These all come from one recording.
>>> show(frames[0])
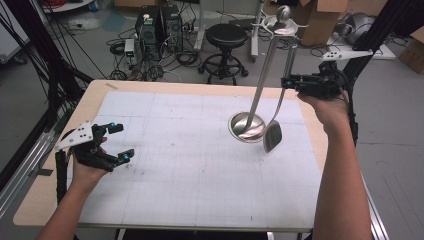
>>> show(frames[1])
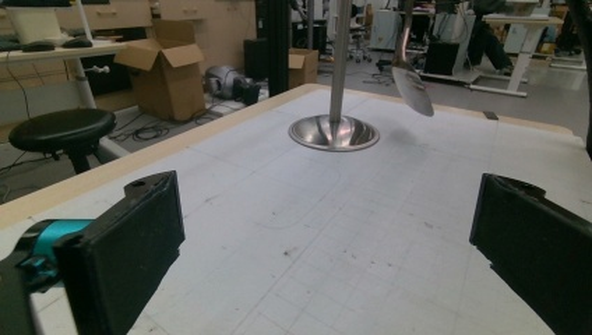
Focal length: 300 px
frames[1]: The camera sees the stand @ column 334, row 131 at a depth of 49.8cm.
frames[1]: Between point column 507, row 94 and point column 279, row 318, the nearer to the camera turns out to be point column 279, row 318.
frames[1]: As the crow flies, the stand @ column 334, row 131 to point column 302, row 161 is 10.4cm.
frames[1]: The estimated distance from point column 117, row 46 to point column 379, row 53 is 357.2cm.
